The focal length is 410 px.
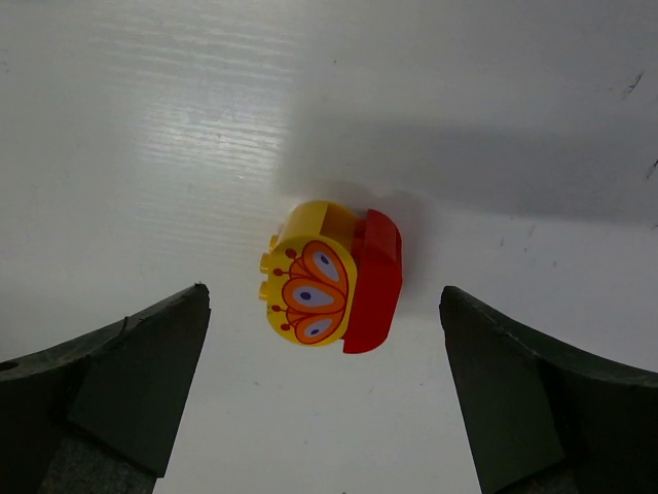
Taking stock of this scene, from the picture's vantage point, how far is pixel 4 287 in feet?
0.800

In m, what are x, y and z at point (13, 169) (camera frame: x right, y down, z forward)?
(-0.161, -0.038, 0.199)

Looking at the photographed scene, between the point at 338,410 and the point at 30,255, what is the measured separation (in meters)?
0.209

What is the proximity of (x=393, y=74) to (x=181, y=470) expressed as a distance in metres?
0.351

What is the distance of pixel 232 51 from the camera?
0.521 feet

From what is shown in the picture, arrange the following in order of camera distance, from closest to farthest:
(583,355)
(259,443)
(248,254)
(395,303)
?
(583,355) → (395,303) → (248,254) → (259,443)

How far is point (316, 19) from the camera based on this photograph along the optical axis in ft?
0.490

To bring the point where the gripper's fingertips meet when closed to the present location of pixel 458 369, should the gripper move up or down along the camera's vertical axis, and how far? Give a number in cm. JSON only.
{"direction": "down", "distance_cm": 2.1}

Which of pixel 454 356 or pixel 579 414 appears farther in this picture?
pixel 454 356

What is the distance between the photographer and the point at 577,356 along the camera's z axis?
0.084 m

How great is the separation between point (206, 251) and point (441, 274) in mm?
122

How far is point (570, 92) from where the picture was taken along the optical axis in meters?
0.153

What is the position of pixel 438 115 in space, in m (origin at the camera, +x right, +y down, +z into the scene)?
(0.041, -0.052, 0.163)

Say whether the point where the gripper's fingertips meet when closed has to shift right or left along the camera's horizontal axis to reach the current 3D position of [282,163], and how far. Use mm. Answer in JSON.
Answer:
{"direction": "left", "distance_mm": 19}

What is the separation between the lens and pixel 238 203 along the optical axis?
195 millimetres

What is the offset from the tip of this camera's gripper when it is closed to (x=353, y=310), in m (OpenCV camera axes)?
(0.012, 0.011, 0.031)

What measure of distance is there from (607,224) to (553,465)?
14.3 centimetres

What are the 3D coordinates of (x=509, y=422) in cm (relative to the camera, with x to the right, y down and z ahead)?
(3.9, 4.0, 9.0)

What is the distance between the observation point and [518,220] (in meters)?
0.183

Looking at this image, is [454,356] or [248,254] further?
[248,254]

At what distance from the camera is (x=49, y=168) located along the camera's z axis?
0.643ft

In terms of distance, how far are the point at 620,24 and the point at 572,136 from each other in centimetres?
4.0

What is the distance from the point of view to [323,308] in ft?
0.596

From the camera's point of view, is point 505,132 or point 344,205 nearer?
point 505,132

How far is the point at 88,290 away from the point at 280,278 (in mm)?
137

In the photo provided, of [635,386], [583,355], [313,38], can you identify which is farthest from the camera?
[313,38]

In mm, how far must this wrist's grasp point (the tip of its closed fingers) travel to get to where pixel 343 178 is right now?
59
